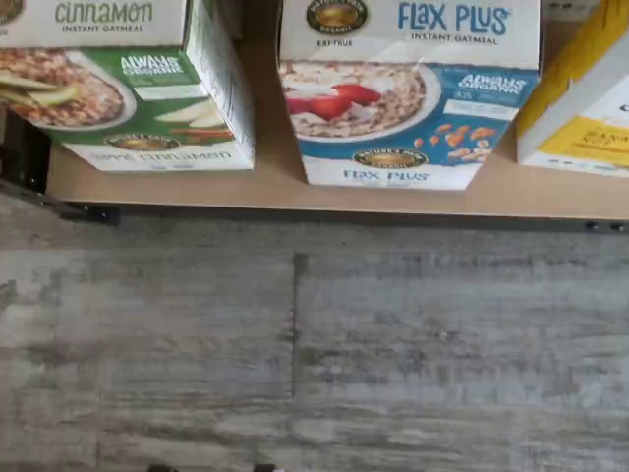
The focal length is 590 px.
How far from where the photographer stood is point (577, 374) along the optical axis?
0.53m

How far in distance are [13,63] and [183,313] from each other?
30.4 centimetres

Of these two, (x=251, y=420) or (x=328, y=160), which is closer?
(x=328, y=160)

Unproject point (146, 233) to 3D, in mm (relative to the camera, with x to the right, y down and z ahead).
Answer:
(-169, -13, 571)

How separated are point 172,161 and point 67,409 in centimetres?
27.0

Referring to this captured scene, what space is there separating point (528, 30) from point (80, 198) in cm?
37.1

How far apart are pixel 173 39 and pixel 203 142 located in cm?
12.4

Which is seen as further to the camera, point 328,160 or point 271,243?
point 271,243

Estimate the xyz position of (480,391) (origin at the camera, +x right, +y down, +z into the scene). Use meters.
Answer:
(0.141, 0.129, 0.532)

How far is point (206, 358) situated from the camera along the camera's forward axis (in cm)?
55.2

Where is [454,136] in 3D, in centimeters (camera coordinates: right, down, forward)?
(7.9, -6.6, 35.5)

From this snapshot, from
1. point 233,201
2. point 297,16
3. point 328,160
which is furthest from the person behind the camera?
point 233,201

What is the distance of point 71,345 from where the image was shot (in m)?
0.56

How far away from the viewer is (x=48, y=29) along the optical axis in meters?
0.29

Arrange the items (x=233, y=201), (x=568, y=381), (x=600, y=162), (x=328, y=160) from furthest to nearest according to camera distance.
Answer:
(x=568, y=381) > (x=233, y=201) > (x=600, y=162) > (x=328, y=160)

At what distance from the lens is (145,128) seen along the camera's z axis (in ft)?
1.24

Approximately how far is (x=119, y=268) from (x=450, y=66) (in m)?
0.40

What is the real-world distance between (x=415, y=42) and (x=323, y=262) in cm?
30.1

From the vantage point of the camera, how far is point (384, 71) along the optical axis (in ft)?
0.93

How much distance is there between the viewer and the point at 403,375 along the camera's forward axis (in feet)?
1.76

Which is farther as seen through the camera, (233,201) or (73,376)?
(73,376)

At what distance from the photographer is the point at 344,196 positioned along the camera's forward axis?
481 mm

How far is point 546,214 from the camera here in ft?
1.56
